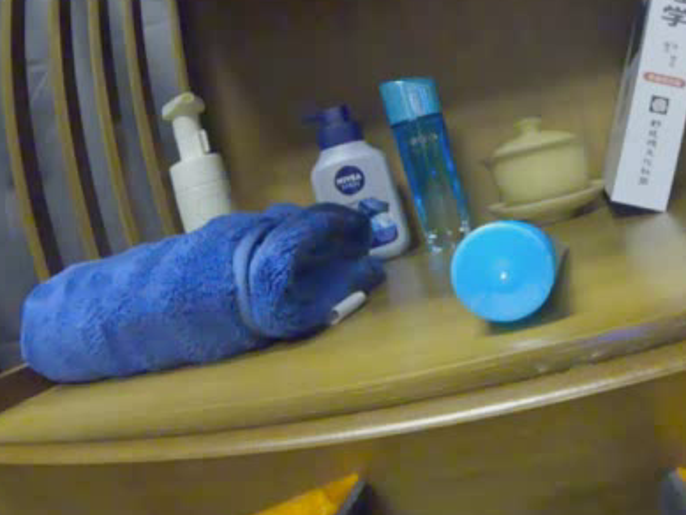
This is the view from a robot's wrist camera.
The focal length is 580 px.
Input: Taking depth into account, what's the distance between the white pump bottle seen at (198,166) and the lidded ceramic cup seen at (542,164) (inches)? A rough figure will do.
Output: I get 10 in.
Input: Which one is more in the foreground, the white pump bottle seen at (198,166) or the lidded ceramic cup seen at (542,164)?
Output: The closer one is the lidded ceramic cup.
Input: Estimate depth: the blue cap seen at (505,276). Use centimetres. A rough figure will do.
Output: I'd say 16 cm.
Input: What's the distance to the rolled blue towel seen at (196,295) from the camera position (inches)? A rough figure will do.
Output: Its depth is about 9 in.
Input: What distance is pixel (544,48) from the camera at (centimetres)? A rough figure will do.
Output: Approximately 45 cm.
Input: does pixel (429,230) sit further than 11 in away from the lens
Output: yes
